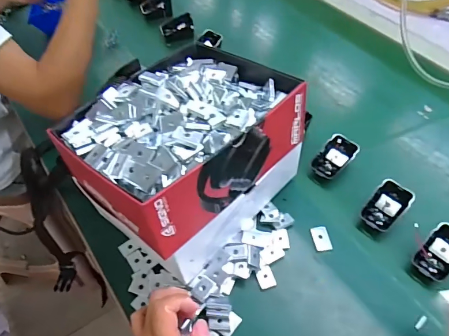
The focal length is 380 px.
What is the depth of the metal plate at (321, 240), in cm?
50.6
